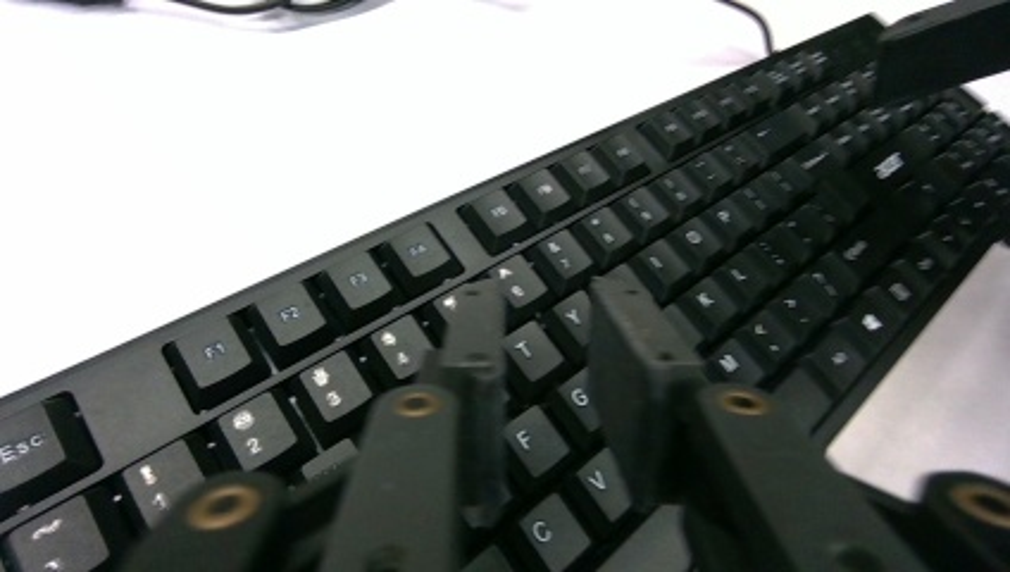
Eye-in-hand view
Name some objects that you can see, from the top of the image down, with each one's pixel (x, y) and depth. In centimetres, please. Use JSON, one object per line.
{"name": "black plastic part", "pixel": [961, 41], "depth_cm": 14.8}
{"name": "black computer keyboard", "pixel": [799, 232], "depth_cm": 18.9}
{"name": "black plastic part", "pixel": [470, 363], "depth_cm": 9.4}
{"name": "black plastic part", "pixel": [215, 363], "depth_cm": 11.9}
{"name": "black plastic part", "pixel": [641, 372], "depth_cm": 9.4}
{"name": "black plastic part", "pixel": [44, 446], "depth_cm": 10.4}
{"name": "black plastic part", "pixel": [153, 485], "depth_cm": 10.5}
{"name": "black plastic part", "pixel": [775, 489], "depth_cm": 6.5}
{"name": "black plastic part", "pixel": [398, 508], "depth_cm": 6.4}
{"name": "black plastic part", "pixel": [229, 523], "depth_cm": 6.5}
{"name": "black plastic part", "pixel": [86, 532], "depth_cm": 10.0}
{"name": "black plastic part", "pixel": [549, 537], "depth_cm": 11.9}

